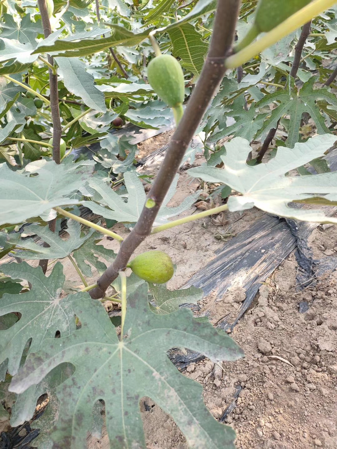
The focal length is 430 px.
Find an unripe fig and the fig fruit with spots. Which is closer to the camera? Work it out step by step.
Unripe fig: at (167, 79), depth ≈ 35.0 cm
Fig fruit with spots: at (153, 267), depth ≈ 46.3 cm
Comparison: 35.0 < 46.3
Answer: unripe fig
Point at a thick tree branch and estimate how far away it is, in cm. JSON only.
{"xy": [292, 74], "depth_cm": 91.8}
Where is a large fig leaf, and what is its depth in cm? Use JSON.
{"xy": [133, 201], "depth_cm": 54.3}
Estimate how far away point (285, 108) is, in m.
0.838
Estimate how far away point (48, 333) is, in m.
0.488
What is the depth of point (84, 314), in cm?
43.5
